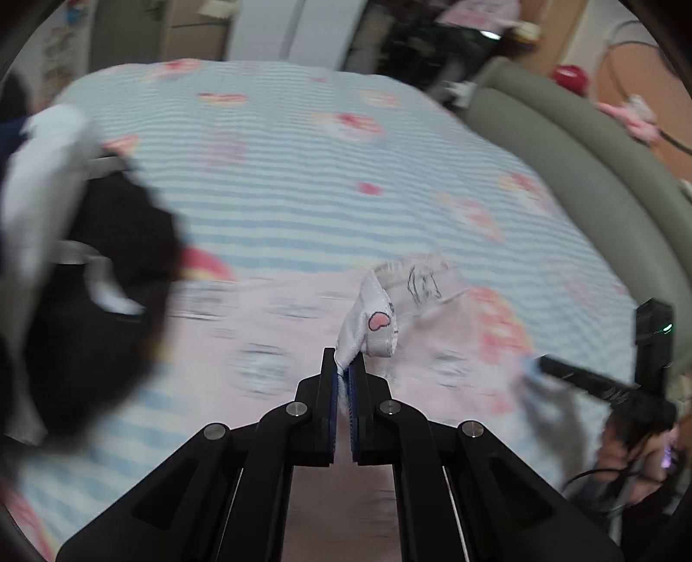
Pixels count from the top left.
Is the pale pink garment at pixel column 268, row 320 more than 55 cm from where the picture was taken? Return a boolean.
false
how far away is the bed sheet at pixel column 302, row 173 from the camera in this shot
approximately 39.1 cm
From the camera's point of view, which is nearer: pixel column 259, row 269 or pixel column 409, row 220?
pixel column 259, row 269
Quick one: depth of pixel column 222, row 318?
approximately 21.4 cm
